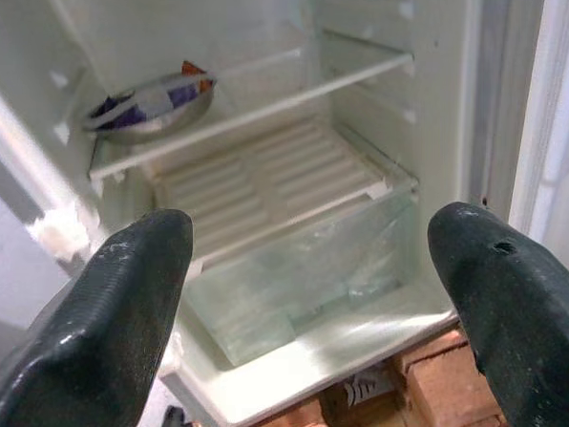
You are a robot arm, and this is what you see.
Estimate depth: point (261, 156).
26.4 inches.
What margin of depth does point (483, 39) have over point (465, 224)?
10.5 inches.
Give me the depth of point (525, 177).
12.8 inches.
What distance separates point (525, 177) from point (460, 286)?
11.6 inches.
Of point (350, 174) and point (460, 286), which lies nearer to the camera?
Point (460, 286).
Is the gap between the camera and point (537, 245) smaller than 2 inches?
No.
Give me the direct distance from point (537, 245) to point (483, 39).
13.9 inches.
